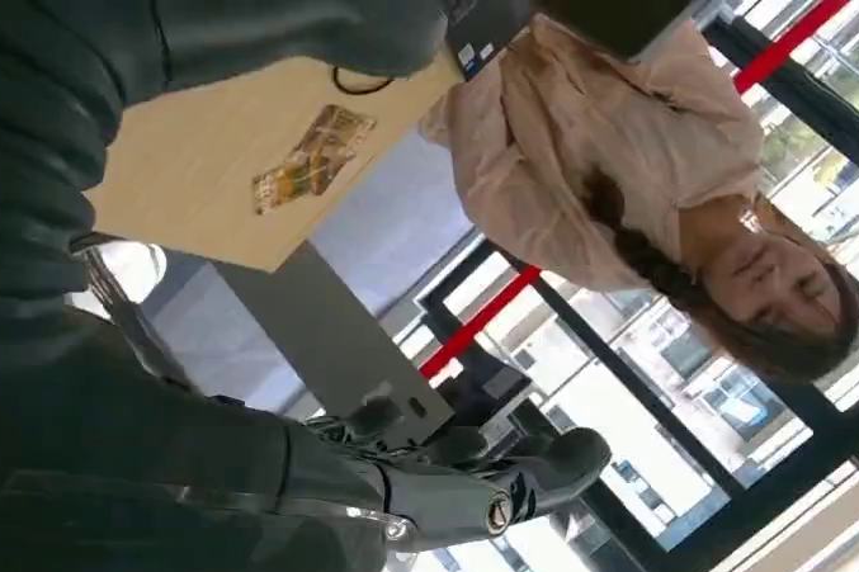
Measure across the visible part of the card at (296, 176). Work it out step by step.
True span ~ 14.3 cm
Opposite edges: (258, 215), (360, 113)
Span in pixels = sqrt((360 - 258)**2 + (215 - 113)**2) = 144 px
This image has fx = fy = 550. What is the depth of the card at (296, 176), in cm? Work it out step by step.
Distance = focal length * true span / span in pixels = 550 * 14.3 / 144 = 54.6 cm
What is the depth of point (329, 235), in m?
2.275
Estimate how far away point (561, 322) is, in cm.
342.7
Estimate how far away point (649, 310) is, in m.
3.266
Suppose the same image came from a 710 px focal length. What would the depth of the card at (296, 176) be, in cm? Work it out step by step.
Distance = focal length * true span / span in pixels = 710 * 14.3 / 144 = 70.5 cm
